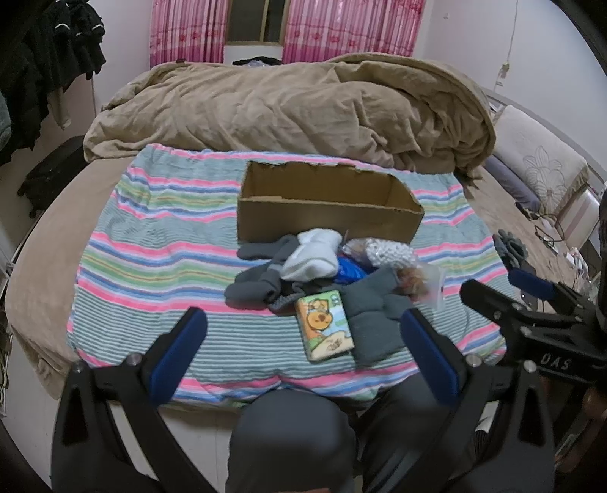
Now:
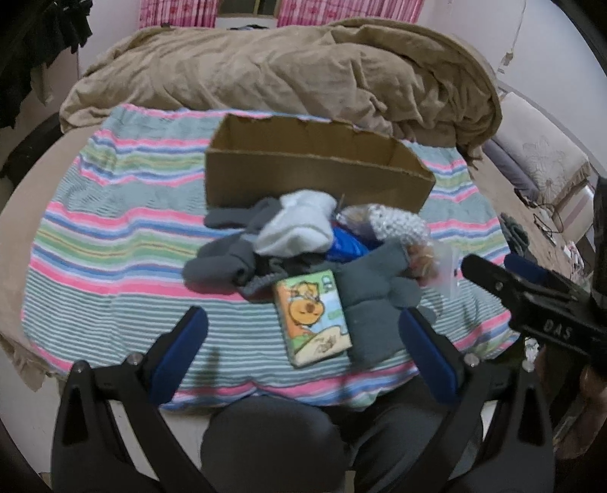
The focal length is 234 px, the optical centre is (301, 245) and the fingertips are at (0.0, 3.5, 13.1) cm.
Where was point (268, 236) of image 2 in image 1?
[290, 266]
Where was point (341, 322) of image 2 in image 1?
[345, 329]
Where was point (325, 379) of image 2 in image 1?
[335, 373]
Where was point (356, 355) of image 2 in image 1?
[358, 354]
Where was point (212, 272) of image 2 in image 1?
[248, 294]
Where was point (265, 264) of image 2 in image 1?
[289, 287]
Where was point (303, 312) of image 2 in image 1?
[317, 321]
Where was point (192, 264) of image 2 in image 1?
[231, 288]
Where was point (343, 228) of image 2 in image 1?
[347, 257]
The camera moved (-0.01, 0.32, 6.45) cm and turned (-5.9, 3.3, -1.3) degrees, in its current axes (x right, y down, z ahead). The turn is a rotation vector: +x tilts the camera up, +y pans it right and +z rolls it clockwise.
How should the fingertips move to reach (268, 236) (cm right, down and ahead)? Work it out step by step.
Same point in image 1: (290, 266)
Lens distortion: small
Corrected for the turn = (290, 266) rotated by (5.9, -3.3, 1.3) degrees = (276, 241)
Disparity in x = 276 - 268 = 8 px, too small to triangulate
Estimated depth ≈ 16.9 cm
Right of the camera = (x - centre x) * depth / focal length = (268 - 301) * 16.9 / 234 = -2.4 cm
Down from the camera = (y - centre y) * depth / focal length = (236 - 245) * 16.9 / 234 = -0.7 cm
From the fingertips = (right, down, depth) - fingertips = (-2.4, -0.7, 16.9) - (0.0, 3.5, 13.1) = (-2.4, -4.2, 3.8) cm
Between the fingers? no
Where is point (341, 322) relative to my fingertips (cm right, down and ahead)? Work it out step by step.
Same point in image 1: (345, 329)
Lens distortion: too large to triangulate
Estimated depth ≈ 16.5 cm
Right of the camera ≈ 2.9 cm
Down from the camera ≈ 5.7 cm
From the fingertips = (right, down, depth) - fingertips = (2.9, 5.7, 16.5) - (0.0, 3.5, 13.1) = (2.9, 2.2, 3.4) cm
Between the fingers? no
